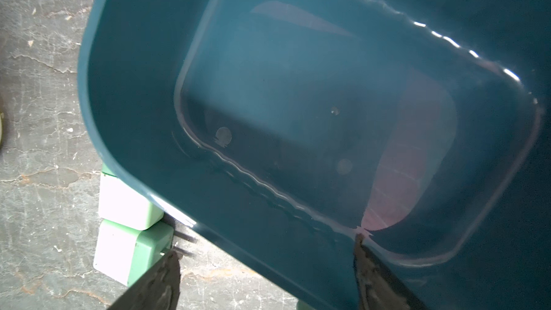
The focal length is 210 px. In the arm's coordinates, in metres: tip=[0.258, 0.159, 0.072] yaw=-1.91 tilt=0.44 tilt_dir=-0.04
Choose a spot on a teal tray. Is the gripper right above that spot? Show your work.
Teal tray: at (292, 83)
Spot straight below the gripper: (266, 271)
Error right in the picture: about 0.010 m
Error up in the picture: about 0.094 m
Picture right, in the arm's axes = (cos(yaw), sin(yaw)) = (cos(-1.91), sin(-1.91)) = (-0.333, -0.943)
Picture up, in the arm's axes = (-sin(yaw), cos(yaw)) = (0.943, -0.333)
Move = error right * picture right + error up * picture up = 0.010 * (-0.333, -0.943) + 0.094 * (0.943, -0.333) = (0.085, -0.041) m
Goal = tip + move = (0.258, 0.159) + (0.085, -0.041) = (0.343, 0.118) m
Length of the move = sqrt(0.085^2 + (-0.041)^2) = 0.094 m
Lined up (within 0.02 m)? 0.094 >= 0.02, so no
